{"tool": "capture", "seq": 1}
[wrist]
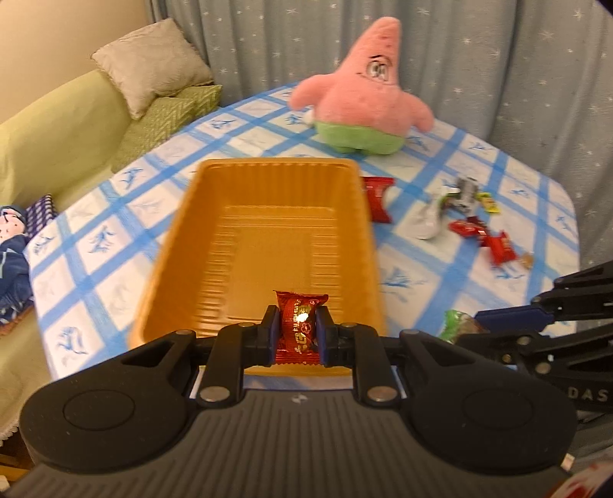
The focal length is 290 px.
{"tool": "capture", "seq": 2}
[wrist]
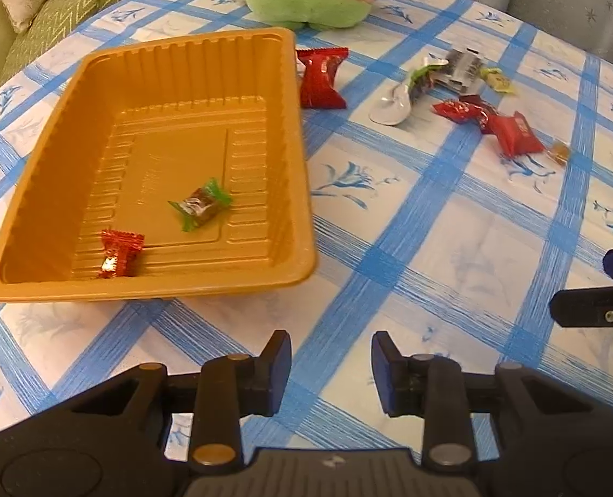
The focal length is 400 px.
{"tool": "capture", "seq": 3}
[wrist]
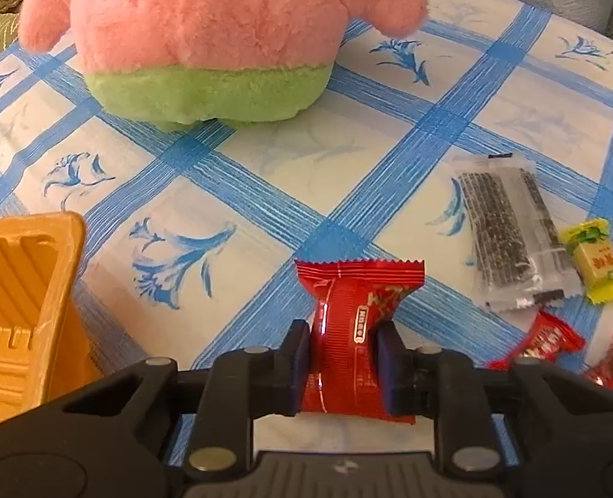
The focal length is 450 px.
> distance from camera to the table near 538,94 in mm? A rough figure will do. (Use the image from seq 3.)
271
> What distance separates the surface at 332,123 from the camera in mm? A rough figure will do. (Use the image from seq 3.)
270
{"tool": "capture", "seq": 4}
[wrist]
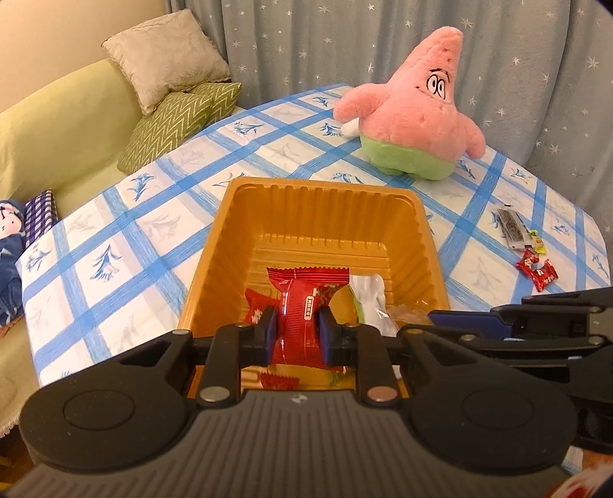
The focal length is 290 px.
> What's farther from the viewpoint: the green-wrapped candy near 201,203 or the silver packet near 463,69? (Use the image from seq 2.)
silver packet
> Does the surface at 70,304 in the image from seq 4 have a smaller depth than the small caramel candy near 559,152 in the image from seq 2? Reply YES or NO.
YES.
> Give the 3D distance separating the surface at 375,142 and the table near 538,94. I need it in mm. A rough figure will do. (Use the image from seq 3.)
131
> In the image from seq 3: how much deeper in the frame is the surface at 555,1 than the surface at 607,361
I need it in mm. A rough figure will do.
165
